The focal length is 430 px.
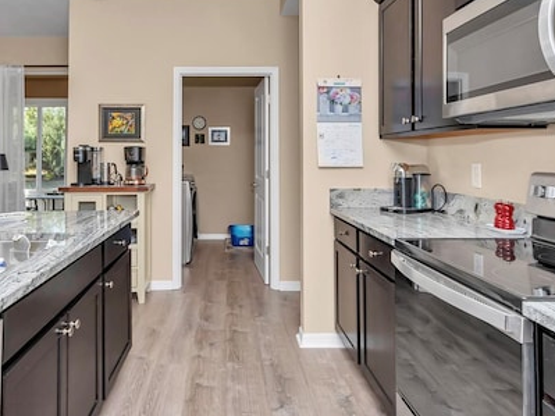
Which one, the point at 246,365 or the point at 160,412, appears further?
the point at 246,365

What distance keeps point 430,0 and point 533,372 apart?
5.74 ft

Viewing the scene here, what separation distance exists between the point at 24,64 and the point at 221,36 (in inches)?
103

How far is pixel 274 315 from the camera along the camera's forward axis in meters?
3.33

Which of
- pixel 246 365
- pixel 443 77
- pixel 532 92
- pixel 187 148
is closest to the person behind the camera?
pixel 532 92

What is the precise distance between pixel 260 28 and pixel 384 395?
10.4 ft

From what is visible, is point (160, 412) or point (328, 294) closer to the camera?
point (160, 412)

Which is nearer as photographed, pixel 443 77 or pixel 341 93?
pixel 443 77

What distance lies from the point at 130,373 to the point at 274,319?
1210mm

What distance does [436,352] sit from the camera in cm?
143

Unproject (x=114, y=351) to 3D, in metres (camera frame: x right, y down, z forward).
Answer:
(-0.80, 0.69, 2.04)

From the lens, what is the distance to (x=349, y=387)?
2.34 meters

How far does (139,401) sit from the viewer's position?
81.2 inches

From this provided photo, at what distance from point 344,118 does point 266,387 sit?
165cm

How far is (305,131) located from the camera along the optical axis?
2773 mm

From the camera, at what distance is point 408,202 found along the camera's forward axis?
2.57 m

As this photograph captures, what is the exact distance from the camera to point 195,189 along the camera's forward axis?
20.3 ft

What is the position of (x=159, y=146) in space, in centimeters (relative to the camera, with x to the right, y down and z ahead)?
(-111, -57, 384)

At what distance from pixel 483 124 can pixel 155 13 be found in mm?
3092

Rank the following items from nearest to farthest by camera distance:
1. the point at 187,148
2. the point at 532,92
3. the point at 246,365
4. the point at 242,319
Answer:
the point at 532,92 → the point at 246,365 → the point at 242,319 → the point at 187,148

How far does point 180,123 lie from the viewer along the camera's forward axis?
389cm

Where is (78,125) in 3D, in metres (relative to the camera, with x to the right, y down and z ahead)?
(-1.85, -0.76, 3.71)

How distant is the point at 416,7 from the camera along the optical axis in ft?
7.37
